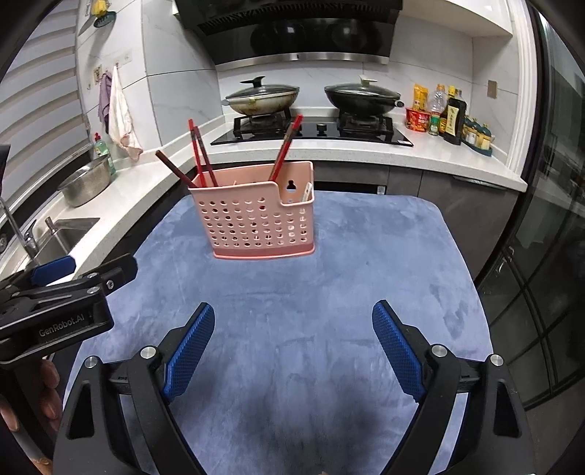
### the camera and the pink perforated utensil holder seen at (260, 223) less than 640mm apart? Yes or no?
Yes.

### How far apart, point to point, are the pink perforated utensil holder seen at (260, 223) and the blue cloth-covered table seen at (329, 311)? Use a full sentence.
The pink perforated utensil holder seen at (260, 223) and the blue cloth-covered table seen at (329, 311) are 166mm apart.

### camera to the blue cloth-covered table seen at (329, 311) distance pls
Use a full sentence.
In camera coordinates, the blue cloth-covered table seen at (329, 311) has a depth of 309mm.

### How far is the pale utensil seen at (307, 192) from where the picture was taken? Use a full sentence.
Relative to the camera, the pale utensil seen at (307, 192) sits at a depth of 350mm.

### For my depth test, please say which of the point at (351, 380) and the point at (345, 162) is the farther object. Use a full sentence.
Comparing the point at (351, 380) with the point at (345, 162), the object at greater depth is the point at (345, 162).

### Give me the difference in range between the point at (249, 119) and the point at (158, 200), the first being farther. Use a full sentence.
In this image, the point at (249, 119) is behind the point at (158, 200) by roughly 331mm.

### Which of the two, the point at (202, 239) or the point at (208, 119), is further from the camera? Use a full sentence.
Looking at the point at (202, 239) and the point at (208, 119), the one further back is the point at (208, 119).

